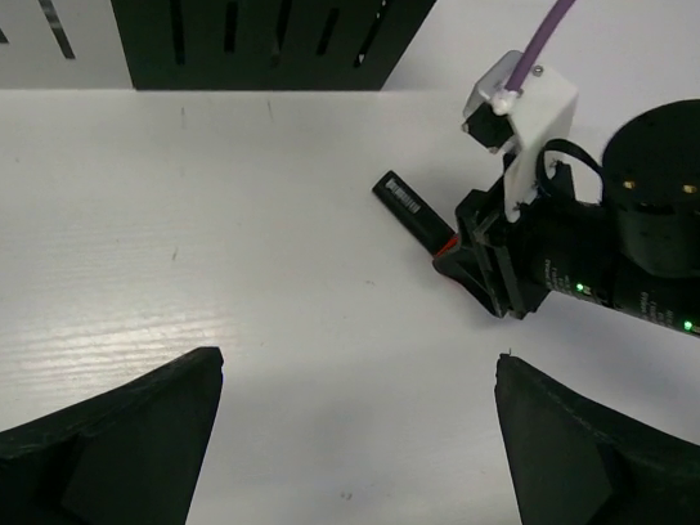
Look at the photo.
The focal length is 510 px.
To center on the black box at column 267, row 36, the arm must translate left.
The black box at column 267, row 36 lies ahead of the gripper tips, along the gripper axis, by 26 cm.
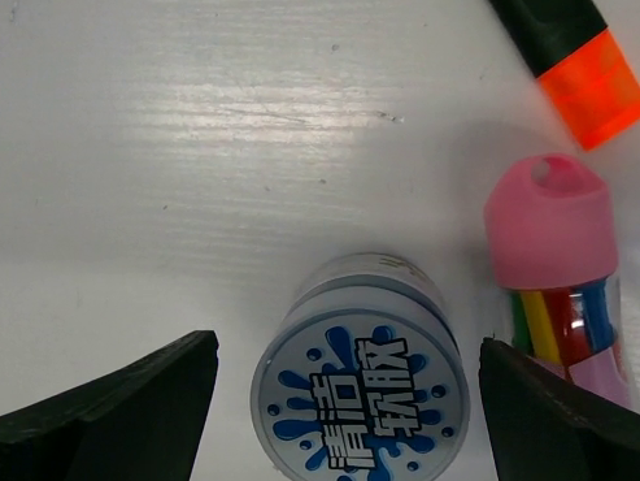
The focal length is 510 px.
To center on the pink-capped tube at column 552, row 246, the arm must translate right.
The orange-capped highlighter at column 574, row 51 lies ahead of the gripper tips, along the gripper axis, by 9 cm.
